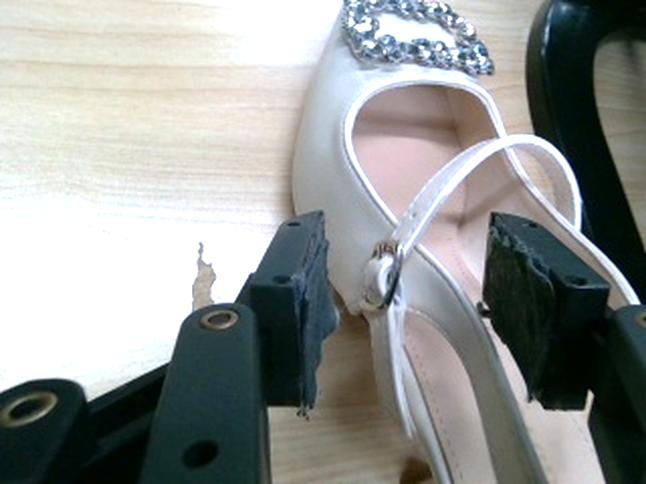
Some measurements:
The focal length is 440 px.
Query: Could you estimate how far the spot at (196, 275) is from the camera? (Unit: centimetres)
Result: 15.0 cm.
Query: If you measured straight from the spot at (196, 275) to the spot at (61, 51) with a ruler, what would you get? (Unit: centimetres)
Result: The distance is about 8.9 cm.
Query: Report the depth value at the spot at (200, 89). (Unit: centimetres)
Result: Its depth is about 16.8 cm.
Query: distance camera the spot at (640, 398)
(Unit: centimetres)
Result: Its depth is about 5.7 cm.
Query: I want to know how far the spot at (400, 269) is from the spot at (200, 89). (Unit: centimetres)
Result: roughly 11.6 cm
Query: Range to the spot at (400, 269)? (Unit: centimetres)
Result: 9.4 cm.
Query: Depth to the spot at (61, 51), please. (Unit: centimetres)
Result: Depth: 15.6 cm.
